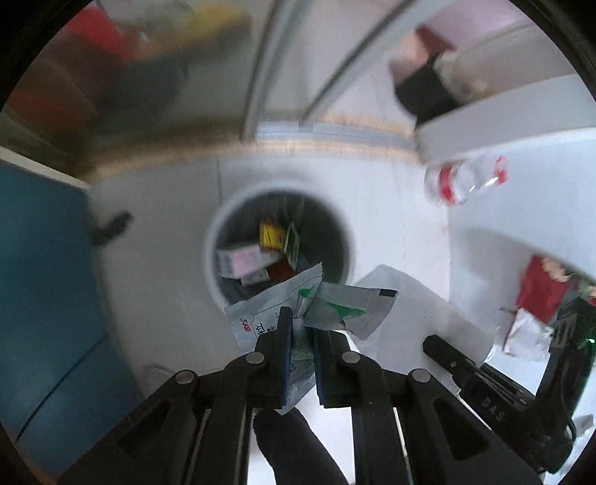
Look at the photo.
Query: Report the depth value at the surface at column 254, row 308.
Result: ~14.6 centimeters
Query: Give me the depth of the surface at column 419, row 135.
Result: ~75.3 centimeters
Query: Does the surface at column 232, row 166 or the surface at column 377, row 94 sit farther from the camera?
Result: the surface at column 377, row 94
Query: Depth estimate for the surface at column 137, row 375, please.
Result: ~48.2 centimeters
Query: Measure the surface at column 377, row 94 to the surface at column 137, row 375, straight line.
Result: ~126.9 centimeters
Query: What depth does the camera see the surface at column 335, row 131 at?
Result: ~64.4 centimeters
